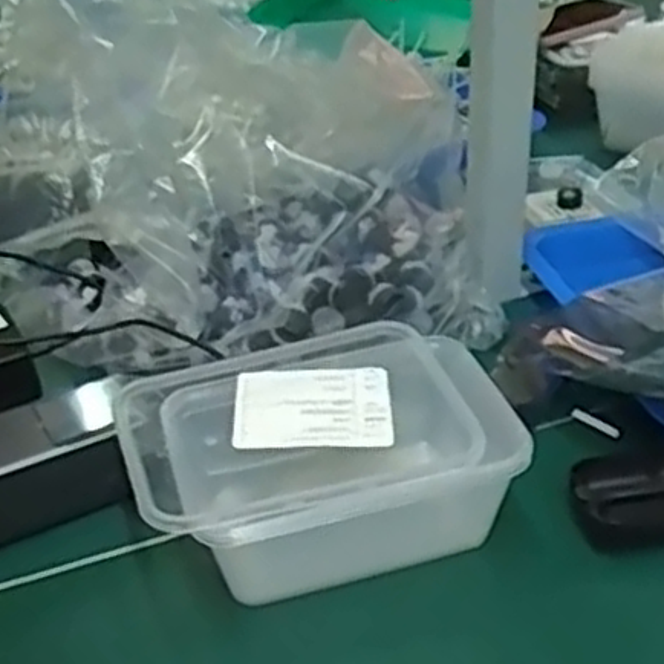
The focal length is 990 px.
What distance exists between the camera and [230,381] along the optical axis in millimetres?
528

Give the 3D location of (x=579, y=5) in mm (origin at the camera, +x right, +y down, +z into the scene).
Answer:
(336, -444, 1362)

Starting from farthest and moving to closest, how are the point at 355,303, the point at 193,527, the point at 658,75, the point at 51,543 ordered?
the point at 658,75, the point at 355,303, the point at 51,543, the point at 193,527

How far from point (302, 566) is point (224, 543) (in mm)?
51

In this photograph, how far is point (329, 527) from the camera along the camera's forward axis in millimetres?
460

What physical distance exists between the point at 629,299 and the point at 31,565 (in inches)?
15.80

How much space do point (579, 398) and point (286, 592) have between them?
0.229 meters

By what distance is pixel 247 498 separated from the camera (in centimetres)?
45.9

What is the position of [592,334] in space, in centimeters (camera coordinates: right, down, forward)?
(16.0, 0.2, 60.6)

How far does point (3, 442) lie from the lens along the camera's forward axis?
528mm

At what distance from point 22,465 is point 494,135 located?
35.8 cm

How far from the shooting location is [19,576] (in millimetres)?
518

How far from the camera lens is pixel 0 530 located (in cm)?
53.4

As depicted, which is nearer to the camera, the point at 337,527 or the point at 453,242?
the point at 337,527

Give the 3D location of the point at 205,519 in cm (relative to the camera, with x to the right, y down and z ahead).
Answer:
(-5.7, 8.4, 44.2)

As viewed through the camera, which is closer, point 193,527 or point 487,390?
point 193,527

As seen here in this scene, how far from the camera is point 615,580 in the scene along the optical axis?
0.485 meters

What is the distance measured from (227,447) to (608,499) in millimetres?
203

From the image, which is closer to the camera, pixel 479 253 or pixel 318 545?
pixel 318 545

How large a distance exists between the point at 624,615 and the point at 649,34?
2.166 feet

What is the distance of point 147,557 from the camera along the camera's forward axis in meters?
0.518

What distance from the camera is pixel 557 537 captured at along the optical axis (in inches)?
19.79

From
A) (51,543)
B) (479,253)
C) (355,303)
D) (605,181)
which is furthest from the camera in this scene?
(605,181)
